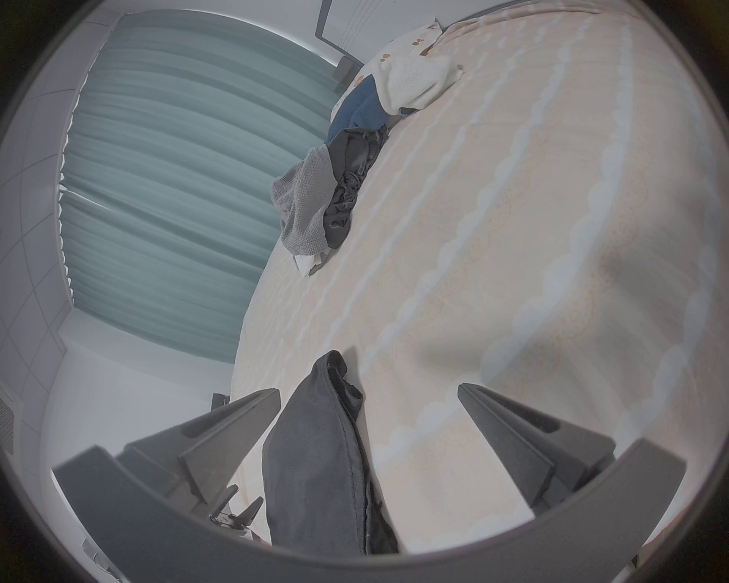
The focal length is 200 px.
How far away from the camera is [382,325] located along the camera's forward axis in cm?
17.9

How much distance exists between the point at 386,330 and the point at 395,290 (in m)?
0.037

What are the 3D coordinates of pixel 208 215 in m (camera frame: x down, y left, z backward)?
(-0.599, 1.218, -1.235)

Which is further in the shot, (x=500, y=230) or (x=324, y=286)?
(x=324, y=286)

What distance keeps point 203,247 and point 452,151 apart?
189.5 centimetres

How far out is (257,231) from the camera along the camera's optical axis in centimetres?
145.0

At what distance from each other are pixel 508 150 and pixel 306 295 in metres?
0.363

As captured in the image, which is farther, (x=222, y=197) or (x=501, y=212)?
(x=222, y=197)

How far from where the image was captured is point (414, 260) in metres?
0.172

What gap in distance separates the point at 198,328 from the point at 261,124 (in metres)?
2.123

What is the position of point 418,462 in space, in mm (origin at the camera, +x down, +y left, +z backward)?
(113, -36, -102)

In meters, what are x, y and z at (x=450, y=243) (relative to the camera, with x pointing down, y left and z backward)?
(-0.039, -0.068, -0.145)

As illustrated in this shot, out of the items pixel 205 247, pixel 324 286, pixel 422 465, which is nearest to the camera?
pixel 422 465

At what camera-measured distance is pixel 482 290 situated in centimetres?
11.4

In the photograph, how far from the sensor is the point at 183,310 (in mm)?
1623

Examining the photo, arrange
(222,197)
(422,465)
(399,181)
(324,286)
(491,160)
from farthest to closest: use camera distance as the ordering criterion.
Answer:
(222,197) → (324,286) → (399,181) → (491,160) → (422,465)

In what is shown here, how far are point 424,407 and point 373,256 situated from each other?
0.165 m

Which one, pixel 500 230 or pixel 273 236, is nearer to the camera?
pixel 500 230

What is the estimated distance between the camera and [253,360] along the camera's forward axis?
0.642 meters

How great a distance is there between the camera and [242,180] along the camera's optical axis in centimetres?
118.0

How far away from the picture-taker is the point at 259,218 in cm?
139.4

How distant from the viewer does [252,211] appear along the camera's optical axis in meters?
1.344
